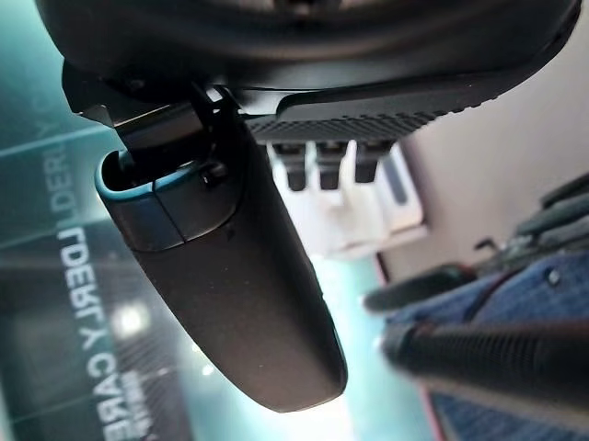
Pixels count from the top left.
Point [279, 372] and point [354, 18] differ in depth, and the closer of them is point [354, 18].
Point [192, 335] and point [480, 356] differ in depth, and the closer of them is point [192, 335].
Point [254, 155] and point [554, 199] differ in depth, and the closer of them is point [254, 155].
A straight line from point [192, 335] to point [537, 366] would be 0.12 m long.
The distance from the camera to point [537, 366] is 0.10 m.
The segment joining point [254, 155] and point [480, 356] has a length of 0.14 m.
Point [554, 199] lies at a distance from point [279, 372] of about 0.33 m.
